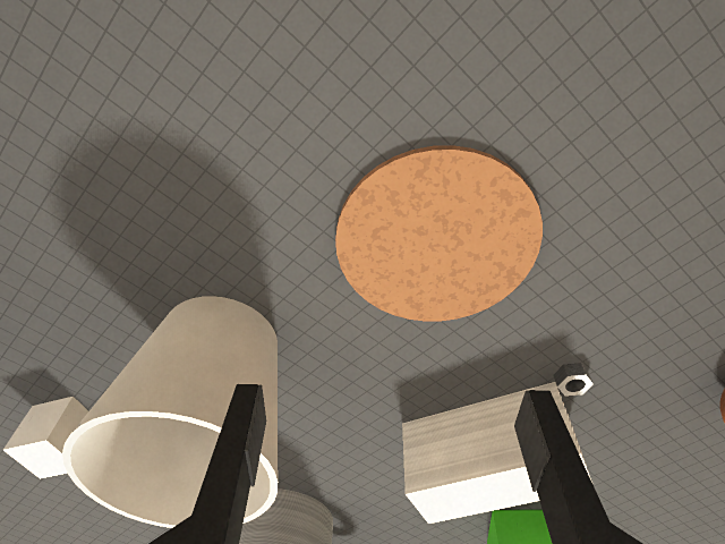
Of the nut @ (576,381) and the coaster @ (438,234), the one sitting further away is the nut.
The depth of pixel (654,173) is 20.6 cm.
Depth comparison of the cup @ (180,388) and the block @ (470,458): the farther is the block.
